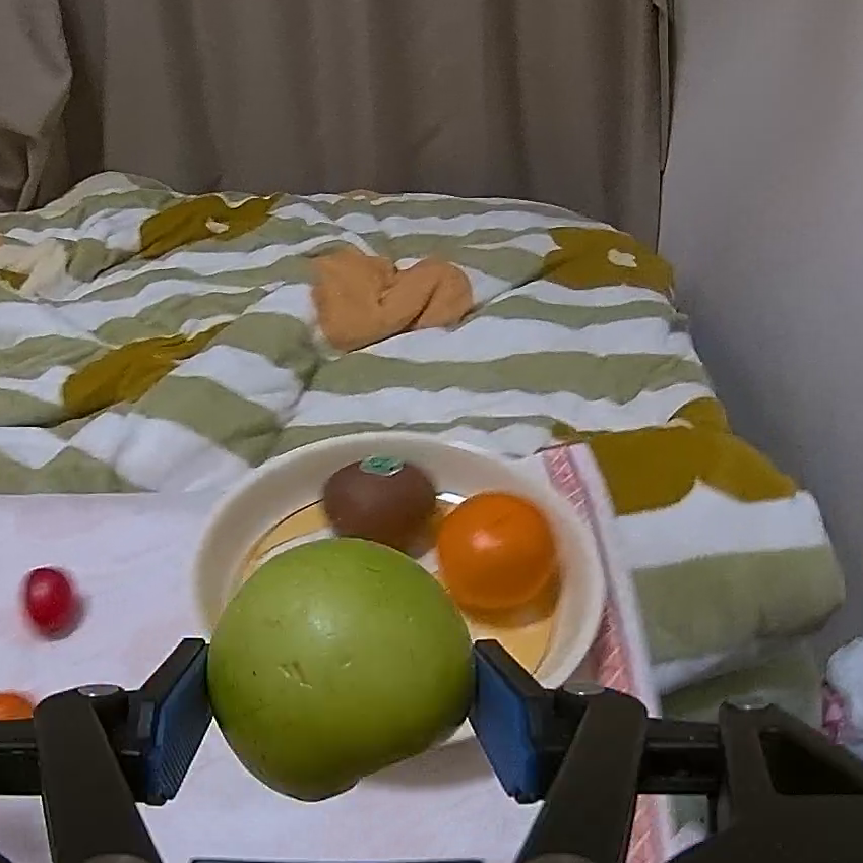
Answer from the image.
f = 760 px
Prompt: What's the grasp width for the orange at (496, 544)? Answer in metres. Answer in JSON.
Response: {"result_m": 0.055}

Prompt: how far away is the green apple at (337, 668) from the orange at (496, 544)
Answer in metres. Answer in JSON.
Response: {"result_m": 0.240}

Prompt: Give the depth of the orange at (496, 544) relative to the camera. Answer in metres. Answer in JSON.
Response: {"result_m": 0.344}

